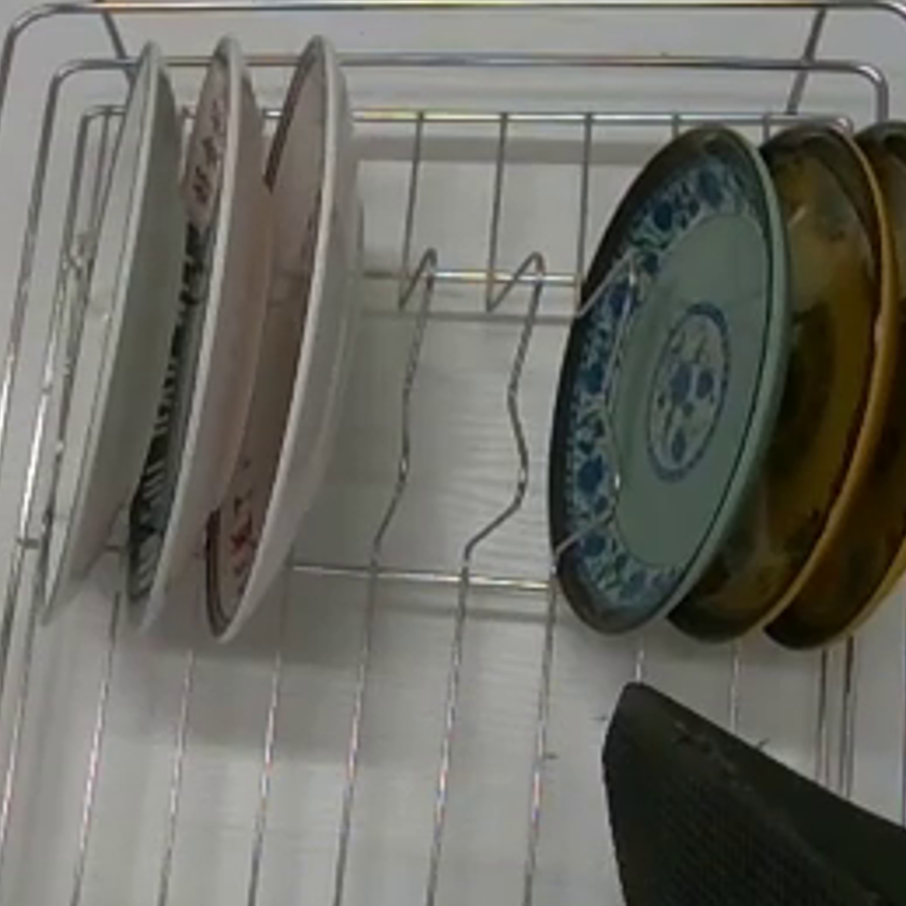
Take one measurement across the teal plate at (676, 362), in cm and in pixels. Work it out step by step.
Physical span ≈ 14.7 cm
Opposite edges: (616, 630), (727, 132)
Span in the image = √((727 - 616)² + (630 - 132)²) = 510 px
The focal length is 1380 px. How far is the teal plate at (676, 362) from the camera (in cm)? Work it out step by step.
Distance = focal length · physical span / span in the image = 1380 · 14.7 / 510 = 39.8 cm
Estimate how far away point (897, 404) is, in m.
0.330
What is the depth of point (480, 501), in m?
0.489
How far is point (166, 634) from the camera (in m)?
0.504
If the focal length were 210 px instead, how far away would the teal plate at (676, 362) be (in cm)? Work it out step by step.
Distance = focal length · physical span / span in the image = 210 · 14.7 / 510 = 6.1 cm
